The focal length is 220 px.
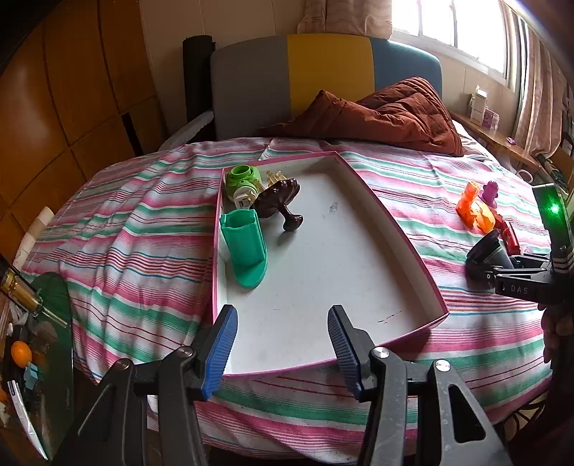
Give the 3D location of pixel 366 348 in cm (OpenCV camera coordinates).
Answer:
(3.2, 3.8, 7.4)

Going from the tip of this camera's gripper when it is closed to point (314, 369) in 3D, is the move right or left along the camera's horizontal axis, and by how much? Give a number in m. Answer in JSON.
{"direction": "right", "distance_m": 0.026}

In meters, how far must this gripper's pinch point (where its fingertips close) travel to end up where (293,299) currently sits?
0.069

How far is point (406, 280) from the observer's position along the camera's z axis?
0.642 feet

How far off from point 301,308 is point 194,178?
31.3 cm

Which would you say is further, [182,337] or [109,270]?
[109,270]

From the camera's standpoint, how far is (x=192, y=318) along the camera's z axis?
0.190 m

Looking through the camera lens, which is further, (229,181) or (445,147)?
(445,147)

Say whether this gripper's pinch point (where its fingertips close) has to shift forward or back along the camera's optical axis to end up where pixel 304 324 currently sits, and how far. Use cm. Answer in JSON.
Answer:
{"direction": "forward", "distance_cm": 5.0}

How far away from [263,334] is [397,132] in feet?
1.545

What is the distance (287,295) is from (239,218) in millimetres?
84

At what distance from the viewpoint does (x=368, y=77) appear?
68.2cm

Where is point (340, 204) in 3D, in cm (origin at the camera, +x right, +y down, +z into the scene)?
(7.7, -6.1, 28.0)

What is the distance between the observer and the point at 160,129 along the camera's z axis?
111.8cm

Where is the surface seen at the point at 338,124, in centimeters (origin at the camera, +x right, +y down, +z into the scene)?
(11.5, -26.0, 39.1)

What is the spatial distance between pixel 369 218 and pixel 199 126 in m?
0.854

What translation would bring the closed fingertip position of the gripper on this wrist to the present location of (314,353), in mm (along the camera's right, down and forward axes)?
(26, 49, 32)

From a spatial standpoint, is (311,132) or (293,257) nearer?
(293,257)

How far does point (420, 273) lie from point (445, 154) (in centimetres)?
44.6

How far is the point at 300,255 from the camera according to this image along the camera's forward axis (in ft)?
0.756

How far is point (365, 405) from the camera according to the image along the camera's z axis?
13.1 cm

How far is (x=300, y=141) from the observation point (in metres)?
0.435

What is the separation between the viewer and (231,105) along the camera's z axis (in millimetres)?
851

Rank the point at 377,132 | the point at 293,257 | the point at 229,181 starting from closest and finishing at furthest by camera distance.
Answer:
the point at 293,257 → the point at 229,181 → the point at 377,132

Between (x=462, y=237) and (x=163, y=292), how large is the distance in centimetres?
39.0

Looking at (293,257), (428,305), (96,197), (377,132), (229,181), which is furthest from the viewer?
(96,197)

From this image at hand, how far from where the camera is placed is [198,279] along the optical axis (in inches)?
8.83
